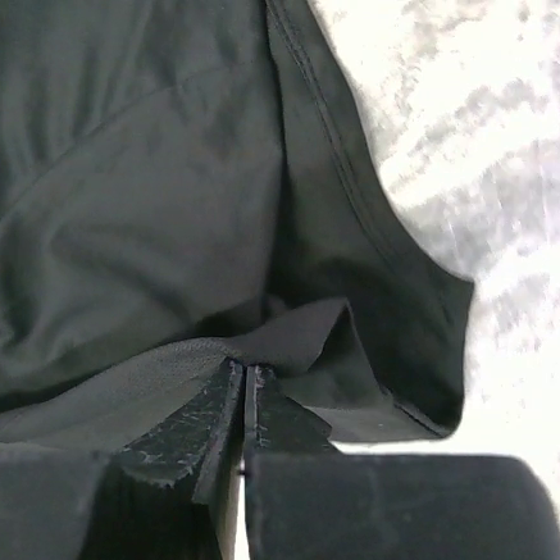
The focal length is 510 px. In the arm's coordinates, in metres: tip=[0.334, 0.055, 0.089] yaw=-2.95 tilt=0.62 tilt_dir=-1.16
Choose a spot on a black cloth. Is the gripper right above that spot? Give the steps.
Black cloth: at (108, 196)
Where the gripper would land: (285, 294)
Error right in the image ~ -0.080 m
Error up in the image ~ 0.043 m
Image right, in the arm's axes = (cos(yaw), sin(yaw)) = (cos(-2.95), sin(-2.95)) = (-0.982, -0.190)
Image up, in the arm's axes = (-sin(yaw), cos(yaw)) = (0.190, -0.982)
Move = error right * image right + error up * image up = -0.080 * (-0.982, -0.190) + 0.043 * (0.190, -0.982) = (0.087, -0.027) m
Target = tip + move = (0.334, 0.055) + (0.087, -0.027) = (0.421, 0.028) m
Distance to move = sqrt(0.087**2 + (-0.027)**2) = 0.091 m
Lined up (within 0.02 m)? 0.091 >= 0.02, so no
